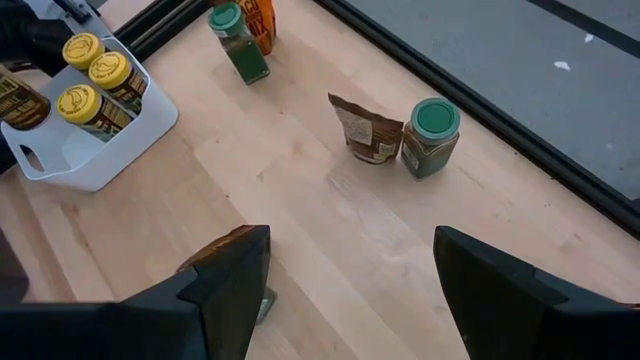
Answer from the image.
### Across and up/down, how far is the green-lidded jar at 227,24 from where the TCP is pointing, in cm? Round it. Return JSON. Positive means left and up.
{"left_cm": 13, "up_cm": 10}

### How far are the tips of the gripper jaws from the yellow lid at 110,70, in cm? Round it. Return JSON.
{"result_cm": 41}

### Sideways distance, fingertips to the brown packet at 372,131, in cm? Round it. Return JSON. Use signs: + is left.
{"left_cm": -4}

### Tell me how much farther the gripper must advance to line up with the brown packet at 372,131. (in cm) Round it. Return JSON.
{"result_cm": 24}

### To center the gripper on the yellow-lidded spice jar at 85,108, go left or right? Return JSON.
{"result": "left"}

